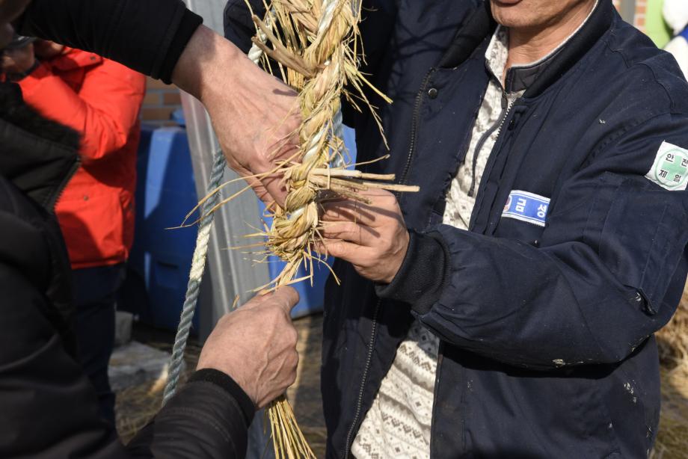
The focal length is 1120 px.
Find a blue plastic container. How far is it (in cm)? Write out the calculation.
Pixel: (153, 226)
Opposite edges: (156, 326), (167, 127)
Size in pixels = √((167 − 156)² + (326 − 127)²) = 199 px
Real size ≈ 68.8 cm
Depth = focal length × real size / size in pixels = 1120 × 68.8 / 199 = 387.2 cm
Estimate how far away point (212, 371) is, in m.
1.619
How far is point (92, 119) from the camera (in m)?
2.741
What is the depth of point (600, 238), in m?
1.728
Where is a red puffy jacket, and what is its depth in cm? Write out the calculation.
Pixel: (100, 150)
Opposite edges: (82, 51), (106, 264)
Size in pixels = √((106 − 82)² + (264 − 51)²) = 214 px
Real size ≈ 53.5 cm
Depth = focal length × real size / size in pixels = 1120 × 53.5 / 214 = 280.0 cm
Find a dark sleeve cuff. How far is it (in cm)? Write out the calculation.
Pixel: (419, 273)
Opposite edges: (405, 302), (438, 233)
Size in pixels = √((438 − 405)² + (302 − 233)²) = 76 px
Real size ≈ 11.7 cm
Depth = focal length × real size / size in pixels = 1120 × 11.7 / 76 = 172.4 cm
